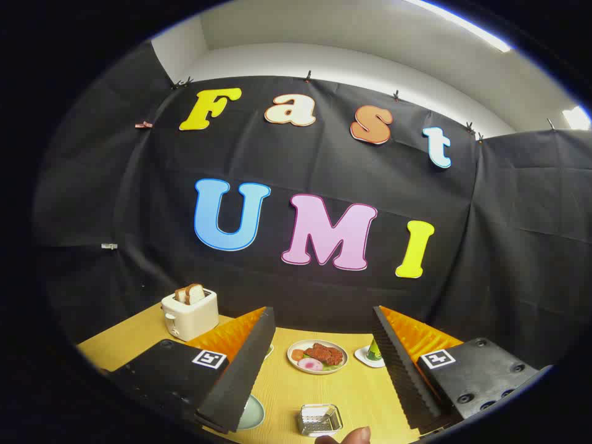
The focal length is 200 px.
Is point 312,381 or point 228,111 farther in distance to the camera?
point 228,111

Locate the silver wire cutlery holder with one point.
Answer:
(320,420)

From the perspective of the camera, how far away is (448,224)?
79.3 cm

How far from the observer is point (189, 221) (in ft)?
2.704

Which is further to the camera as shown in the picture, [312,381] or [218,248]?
[218,248]

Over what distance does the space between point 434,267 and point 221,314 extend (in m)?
1.069

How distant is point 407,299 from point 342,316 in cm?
33.7

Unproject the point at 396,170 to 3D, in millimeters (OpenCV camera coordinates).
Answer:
(443, -273, 802)

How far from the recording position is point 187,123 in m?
0.840

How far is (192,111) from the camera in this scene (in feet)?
2.759

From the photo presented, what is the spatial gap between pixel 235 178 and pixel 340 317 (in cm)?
83.0

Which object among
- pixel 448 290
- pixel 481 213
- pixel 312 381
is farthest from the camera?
pixel 448 290

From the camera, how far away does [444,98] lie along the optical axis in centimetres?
80.6

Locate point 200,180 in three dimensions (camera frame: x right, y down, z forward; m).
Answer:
(-0.436, -0.211, 0.822)

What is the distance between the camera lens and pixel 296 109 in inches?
32.55

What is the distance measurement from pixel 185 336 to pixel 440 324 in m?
1.209

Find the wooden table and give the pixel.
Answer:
(353, 394)

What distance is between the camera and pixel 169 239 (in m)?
0.834

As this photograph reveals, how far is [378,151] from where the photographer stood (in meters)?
0.806

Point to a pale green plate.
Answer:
[251,412]
